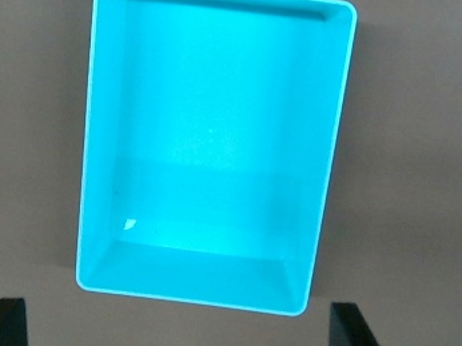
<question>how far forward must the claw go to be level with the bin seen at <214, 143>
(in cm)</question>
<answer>43.3cm.</answer>
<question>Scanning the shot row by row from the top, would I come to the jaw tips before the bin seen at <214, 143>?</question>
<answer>No.</answer>
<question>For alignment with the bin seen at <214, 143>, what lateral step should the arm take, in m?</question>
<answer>Right 0.012m.</answer>
